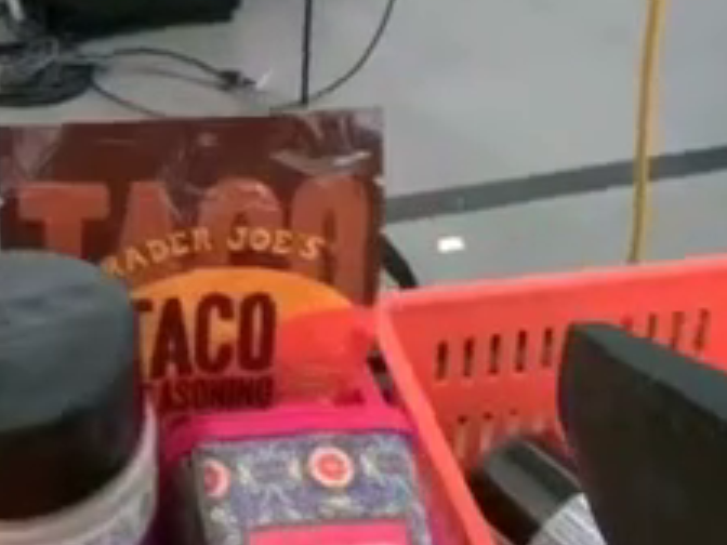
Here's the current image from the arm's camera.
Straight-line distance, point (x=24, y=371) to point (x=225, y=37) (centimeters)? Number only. 218.6
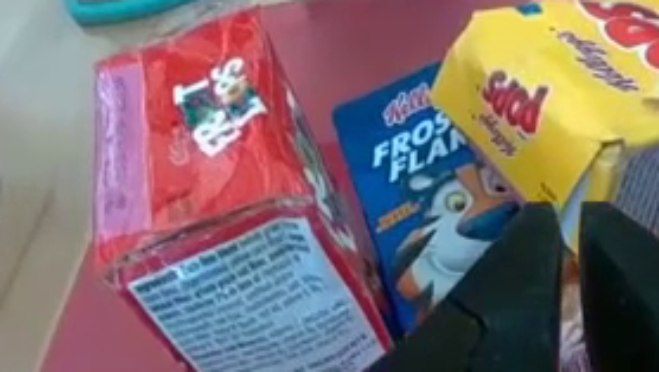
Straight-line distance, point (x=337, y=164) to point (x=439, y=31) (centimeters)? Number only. 6.7
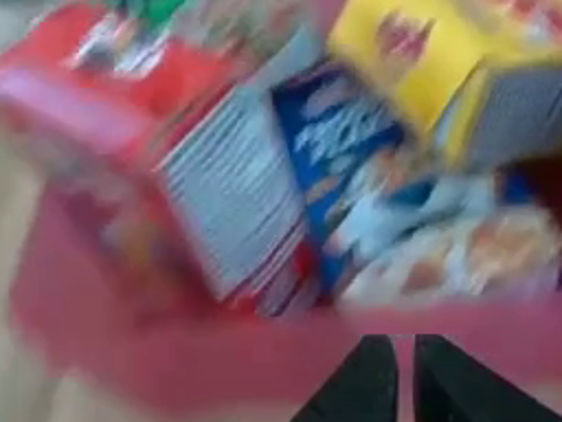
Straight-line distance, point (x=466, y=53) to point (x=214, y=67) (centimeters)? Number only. 8.3
